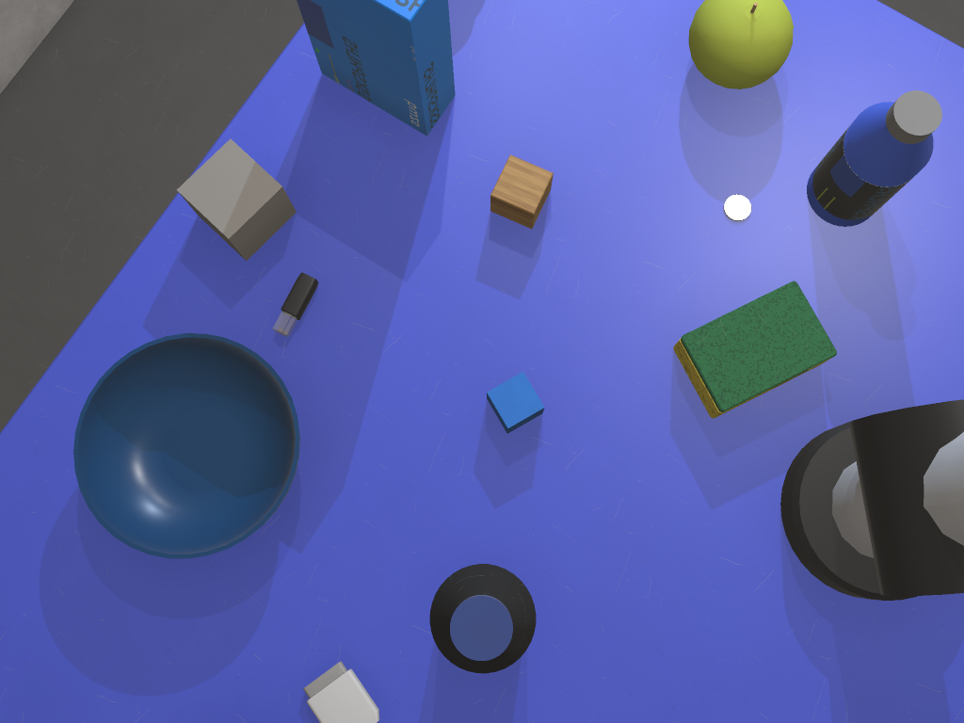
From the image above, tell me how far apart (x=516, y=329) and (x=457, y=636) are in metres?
0.310

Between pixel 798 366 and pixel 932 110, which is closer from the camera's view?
pixel 932 110

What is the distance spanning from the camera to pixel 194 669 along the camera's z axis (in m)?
0.703

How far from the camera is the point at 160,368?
2.371 ft

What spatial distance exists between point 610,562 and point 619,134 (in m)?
0.321

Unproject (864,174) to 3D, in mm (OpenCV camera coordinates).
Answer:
(254, -124, 676)

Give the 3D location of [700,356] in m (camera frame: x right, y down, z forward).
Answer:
(0.152, -0.004, 0.706)

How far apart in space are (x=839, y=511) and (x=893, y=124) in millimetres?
250

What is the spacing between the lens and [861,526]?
0.641 meters

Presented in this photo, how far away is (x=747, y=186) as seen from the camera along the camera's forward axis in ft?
2.521

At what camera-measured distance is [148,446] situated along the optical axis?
2.391 feet

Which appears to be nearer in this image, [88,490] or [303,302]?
[88,490]

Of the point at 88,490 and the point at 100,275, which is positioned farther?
the point at 100,275

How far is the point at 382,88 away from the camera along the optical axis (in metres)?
0.742

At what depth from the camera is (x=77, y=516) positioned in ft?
2.377

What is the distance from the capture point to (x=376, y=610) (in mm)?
710

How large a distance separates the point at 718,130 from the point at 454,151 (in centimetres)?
20.2
